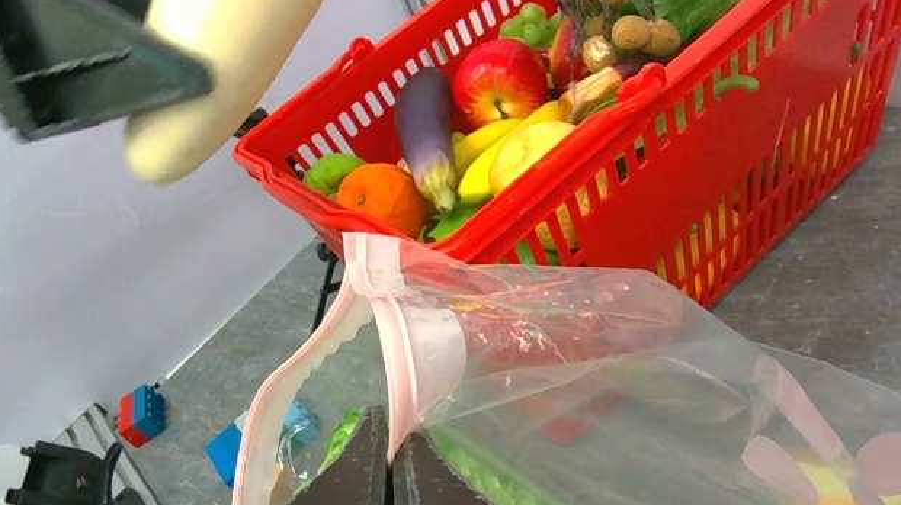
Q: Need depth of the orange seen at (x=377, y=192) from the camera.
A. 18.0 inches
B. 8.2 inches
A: A
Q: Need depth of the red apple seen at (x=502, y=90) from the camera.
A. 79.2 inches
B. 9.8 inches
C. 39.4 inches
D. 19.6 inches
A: D
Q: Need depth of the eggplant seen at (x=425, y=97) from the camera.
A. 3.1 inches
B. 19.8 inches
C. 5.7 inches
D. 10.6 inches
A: B
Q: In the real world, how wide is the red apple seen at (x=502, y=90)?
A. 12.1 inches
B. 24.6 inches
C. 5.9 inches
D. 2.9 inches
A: D
